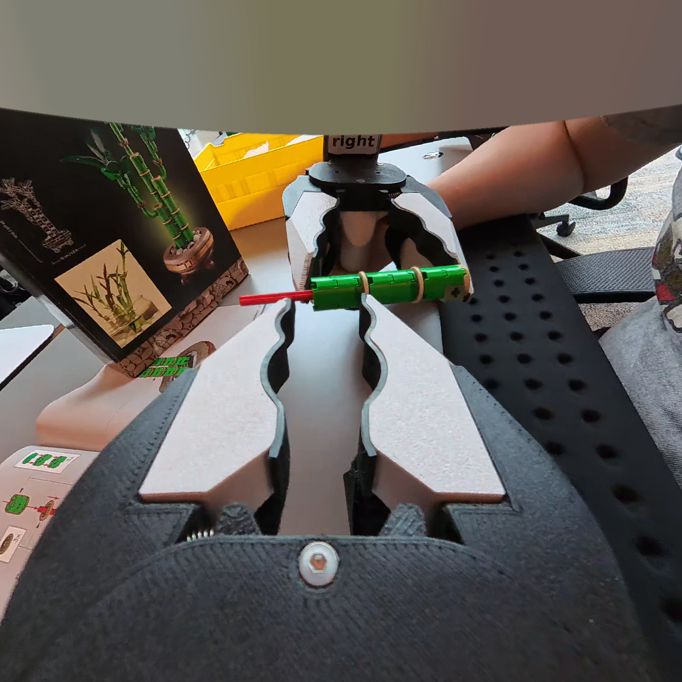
Question: Which is closest to the camera between the spot at pixel [267, 261] and the spot at pixel [188, 199]? Use a full sentence.
Answer: Of the spot at pixel [267, 261] and the spot at pixel [188, 199], the lower depth value goes to the spot at pixel [188, 199].

Question: What is the depth value of the spot at pixel [599, 490]? Roughly is fine. Use a full sentence.
Answer: The z-distance from the camera to the spot at pixel [599, 490] is 17 cm.

Question: depth from camera for the spot at pixel [452, 430]
Roughly is fine. Use a full sentence.
Answer: As far as I can tell, the spot at pixel [452, 430] is 8 cm from the camera.

Question: how far is it the spot at pixel [267, 261] to the spot at pixel [170, 181]
Roughly is fine. Use a full sentence.
Answer: Between the spot at pixel [267, 261] and the spot at pixel [170, 181], the distance is 16 cm.

Question: which is deeper the spot at pixel [565, 645] or the spot at pixel [357, 161]
Use a full sentence.
Answer: Of the spot at pixel [565, 645] and the spot at pixel [357, 161], the one sitting further away is the spot at pixel [357, 161].

Question: How far does the camera sit from the spot at pixel [170, 181]? Roughly is fine. Use a full sentence.
Answer: The distance between the lens and the spot at pixel [170, 181] is 33 cm.

Question: Taking depth into account, what's the distance between the spot at pixel [565, 645] and the spot at pixel [357, 161]? Roughly is fine. Use a full sentence.
Answer: The spot at pixel [565, 645] and the spot at pixel [357, 161] sit about 28 cm from each other.

